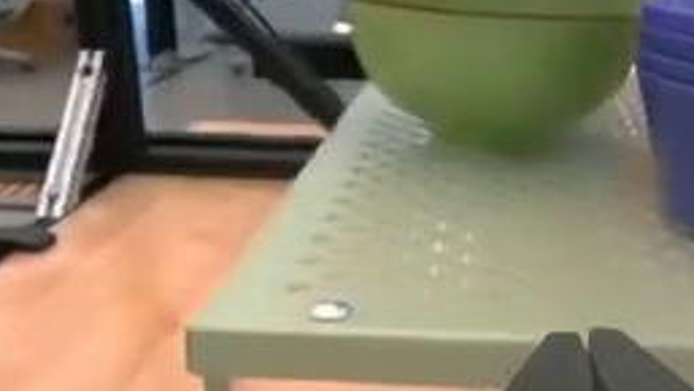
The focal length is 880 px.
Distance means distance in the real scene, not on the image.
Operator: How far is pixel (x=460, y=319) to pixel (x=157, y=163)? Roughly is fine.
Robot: 64 cm
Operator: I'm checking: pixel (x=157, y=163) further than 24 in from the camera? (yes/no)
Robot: Yes
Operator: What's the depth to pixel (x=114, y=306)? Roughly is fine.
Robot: 56 cm
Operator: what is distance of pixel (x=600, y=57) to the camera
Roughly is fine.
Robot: 29 cm
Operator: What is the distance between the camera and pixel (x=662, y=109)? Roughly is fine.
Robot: 22 cm
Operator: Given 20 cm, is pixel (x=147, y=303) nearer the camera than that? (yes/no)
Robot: No
